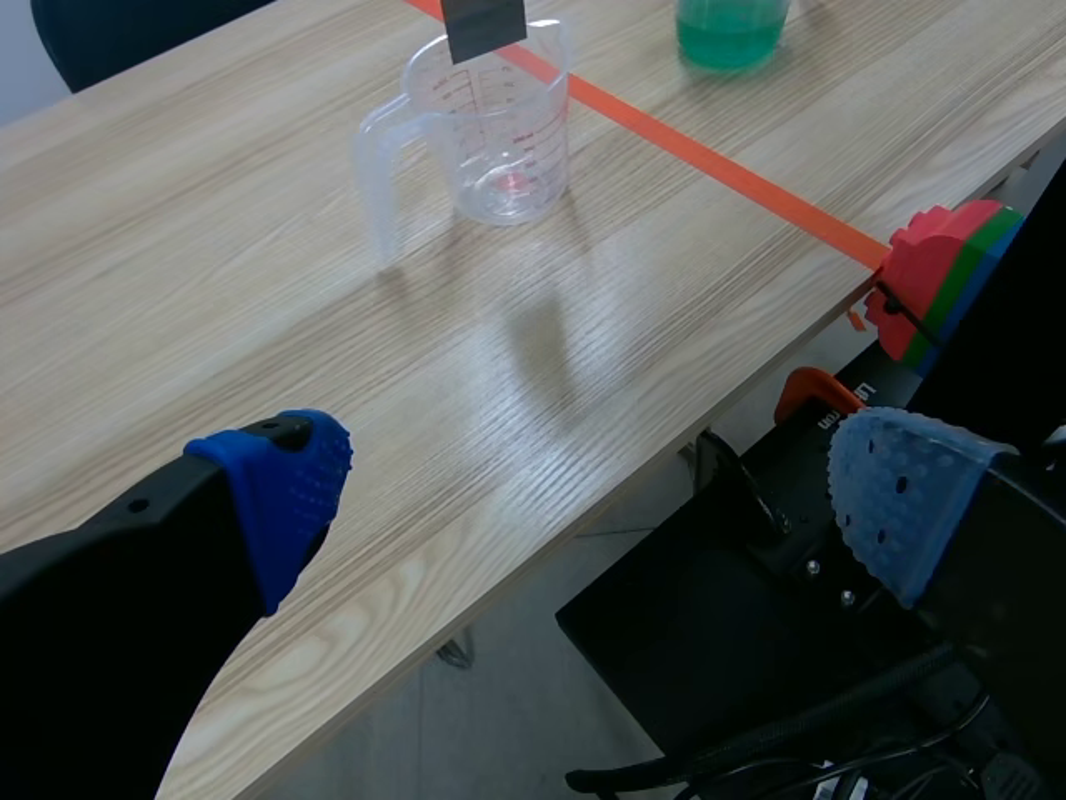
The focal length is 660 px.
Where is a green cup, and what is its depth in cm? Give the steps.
Pixel: (723, 34)
Edge pixels: (678, 35), (780, 35)
Size in the image = 780 - 678 = 102 px
True size ≈ 7.0 cm
Distance = focal length * true size / size in the image = 660 * 7.0 / 102 = 45.3 cm
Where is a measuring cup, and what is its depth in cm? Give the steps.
Pixel: (483, 95)
Edge pixels: (441, 37), (494, 224)
Size in the image = sqrt((494 - 441)^2 + (224 - 37)^2) = 194 px
True size ≈ 10.8 cm
Distance = focal length * true size / size in the image = 660 * 10.8 / 194 = 36.7 cm
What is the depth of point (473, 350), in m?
0.354
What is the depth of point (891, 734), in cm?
41.4
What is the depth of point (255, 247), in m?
0.423
